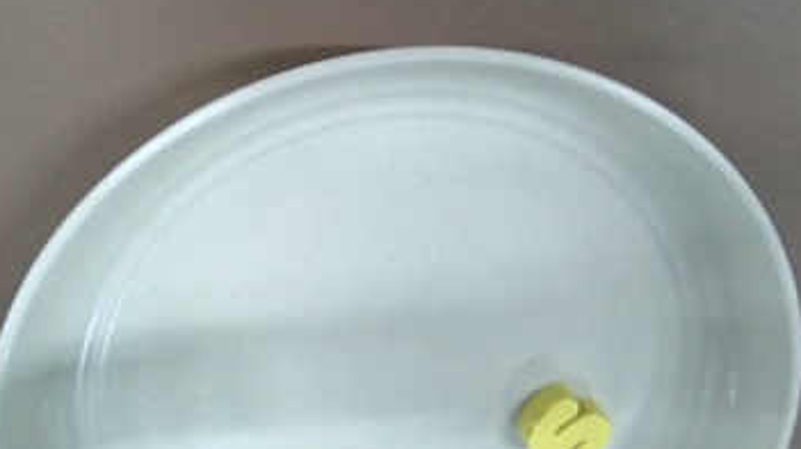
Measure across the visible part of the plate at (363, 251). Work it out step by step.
Physical size ≈ 18.7 cm
Opposite edges: (1, 335), (799, 335)
Size in pixels = 799 − 1 = 798 px
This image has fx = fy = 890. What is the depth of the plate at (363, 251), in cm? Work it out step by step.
Distance from the camera = focal length × physical size / size in pixels = 890 × 18.7 / 798 = 20.9 cm
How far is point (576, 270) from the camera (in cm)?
22.5
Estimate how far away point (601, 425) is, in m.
0.24
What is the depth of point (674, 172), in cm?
20.8
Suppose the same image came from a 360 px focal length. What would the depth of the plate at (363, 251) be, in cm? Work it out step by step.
Distance from the camera = focal length × physical size / size in pixels = 360 × 18.7 / 798 = 8.4 cm
